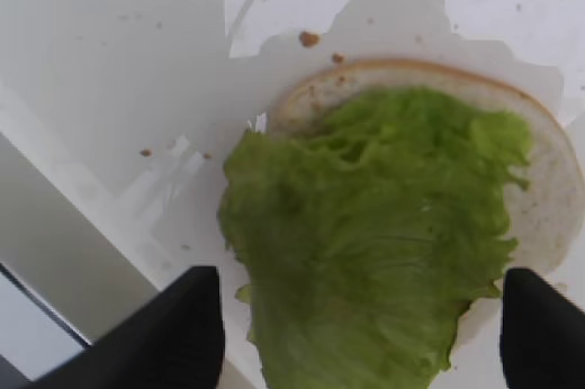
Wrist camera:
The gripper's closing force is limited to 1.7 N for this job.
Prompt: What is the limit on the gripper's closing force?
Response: The closing force is limited to 1.7 N.

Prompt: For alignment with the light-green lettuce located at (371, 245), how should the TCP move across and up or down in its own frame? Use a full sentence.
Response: Aiming the tool tip at the light-green lettuce located at (371, 245) without moving forward requires 0.002 m right and 0.009 m up.

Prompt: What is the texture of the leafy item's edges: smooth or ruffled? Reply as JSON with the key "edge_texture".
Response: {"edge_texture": "ruffled"}

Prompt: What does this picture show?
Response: A green lettuce leaf lies over a pale piece of bread on a light surface scattered with crumbs, with dark gripper fingers at the lower edges.

